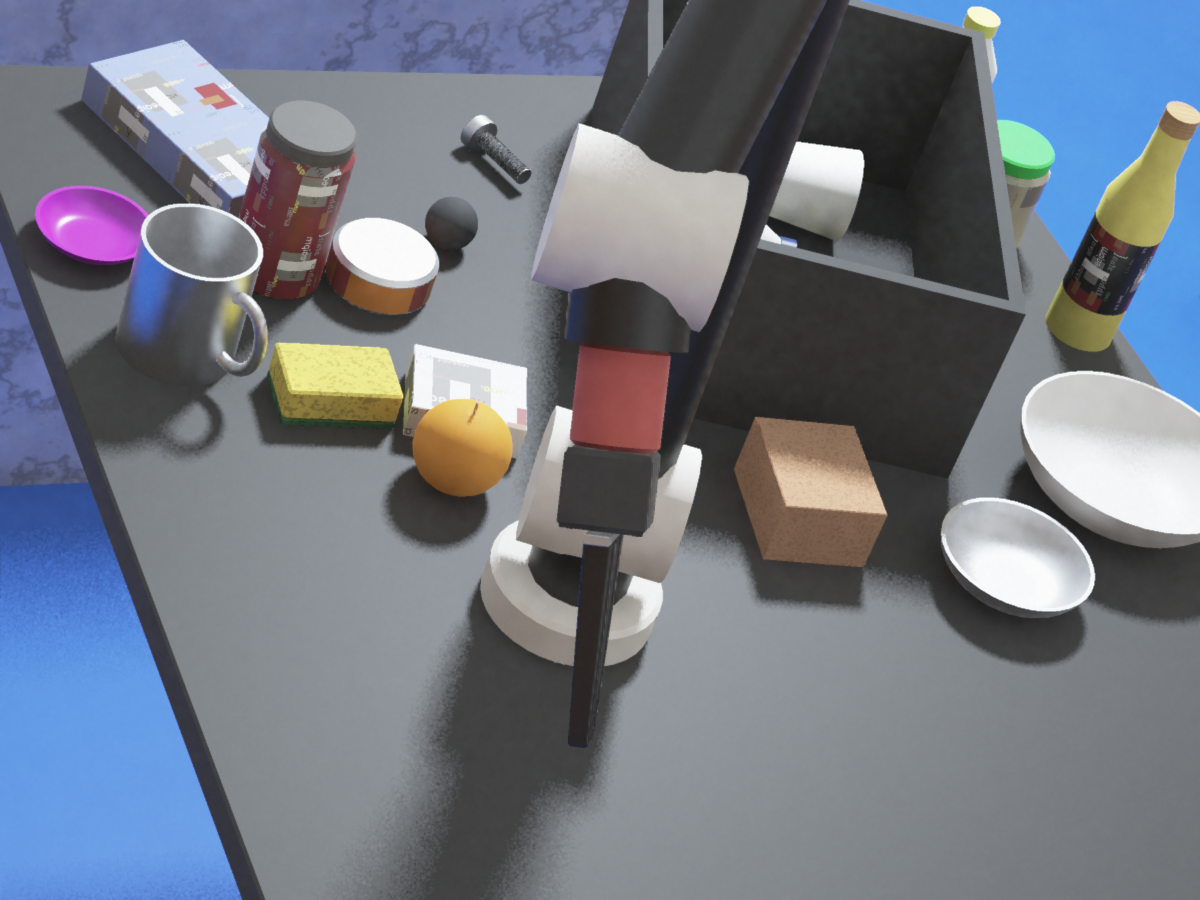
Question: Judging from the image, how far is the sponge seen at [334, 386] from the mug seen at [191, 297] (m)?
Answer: 0.13 m.

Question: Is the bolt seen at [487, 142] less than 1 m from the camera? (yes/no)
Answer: No.

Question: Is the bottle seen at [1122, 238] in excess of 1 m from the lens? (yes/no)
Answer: Yes.

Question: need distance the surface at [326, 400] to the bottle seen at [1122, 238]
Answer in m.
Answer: 0.72 m.

